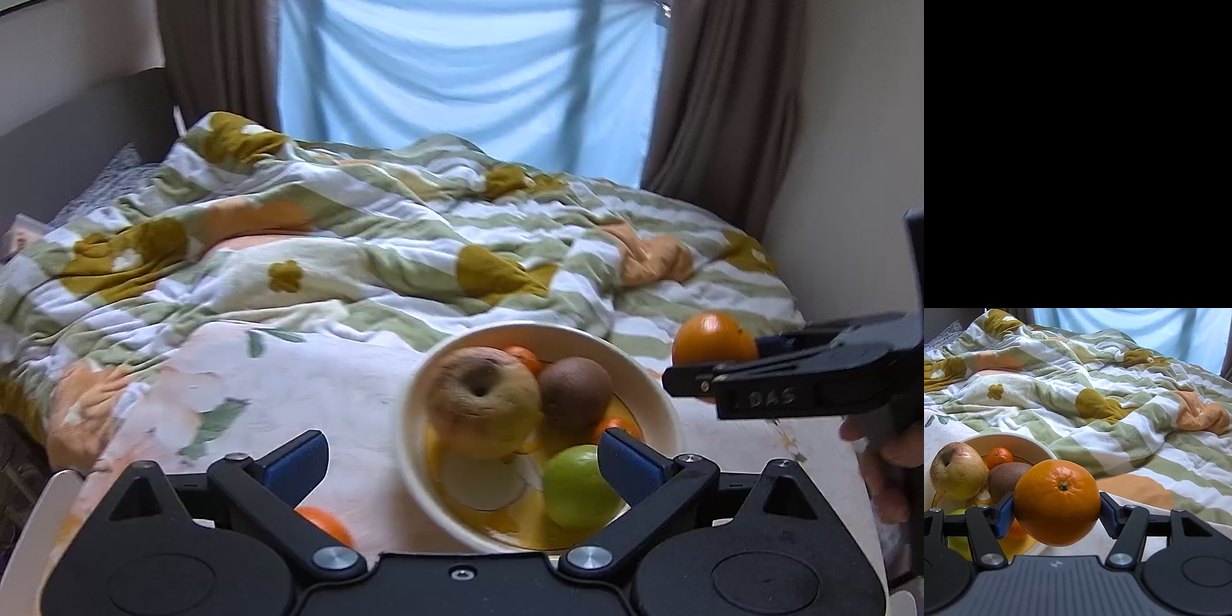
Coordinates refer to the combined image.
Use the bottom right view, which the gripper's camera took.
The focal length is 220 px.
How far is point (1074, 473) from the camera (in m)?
0.12
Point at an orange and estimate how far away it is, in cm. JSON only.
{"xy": [1057, 503], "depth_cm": 10.8}
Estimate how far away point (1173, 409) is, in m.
0.56
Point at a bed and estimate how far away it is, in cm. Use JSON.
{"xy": [1155, 427], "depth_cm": 54.0}
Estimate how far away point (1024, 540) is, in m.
0.21
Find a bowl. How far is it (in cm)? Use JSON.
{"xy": [1023, 442], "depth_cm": 28.7}
